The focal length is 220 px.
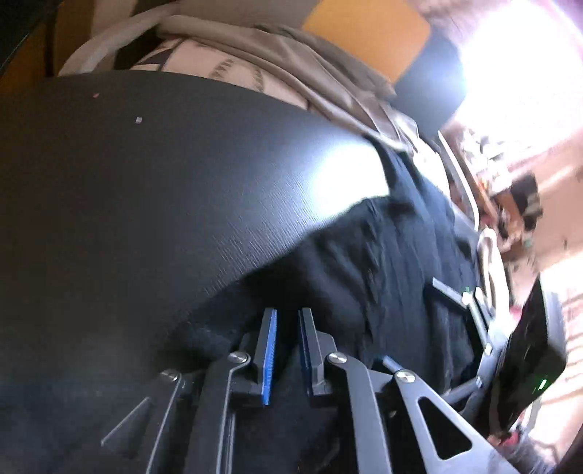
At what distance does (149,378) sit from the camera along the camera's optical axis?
8.7 centimetres

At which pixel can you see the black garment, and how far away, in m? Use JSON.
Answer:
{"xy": [364, 263], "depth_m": 0.171}

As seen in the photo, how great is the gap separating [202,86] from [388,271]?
0.852ft

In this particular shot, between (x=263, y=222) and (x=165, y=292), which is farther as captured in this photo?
(x=263, y=222)

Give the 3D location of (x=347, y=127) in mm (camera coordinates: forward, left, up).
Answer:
(472, -148, 309)

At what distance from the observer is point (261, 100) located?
0.658ft

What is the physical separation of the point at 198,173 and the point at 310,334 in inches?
4.93

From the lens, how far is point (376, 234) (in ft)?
0.62

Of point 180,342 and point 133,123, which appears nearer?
point 180,342

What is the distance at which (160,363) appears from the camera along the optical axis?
93mm

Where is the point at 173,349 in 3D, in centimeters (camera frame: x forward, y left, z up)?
(9.9, 6.0, -5.1)

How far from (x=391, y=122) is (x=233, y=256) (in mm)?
669

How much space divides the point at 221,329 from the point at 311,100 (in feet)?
1.68

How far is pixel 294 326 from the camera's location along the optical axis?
133 mm

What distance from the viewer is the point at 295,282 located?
141 millimetres

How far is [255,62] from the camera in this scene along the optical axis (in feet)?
1.19

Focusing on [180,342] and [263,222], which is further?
[263,222]

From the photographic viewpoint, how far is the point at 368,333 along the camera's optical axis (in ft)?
0.50
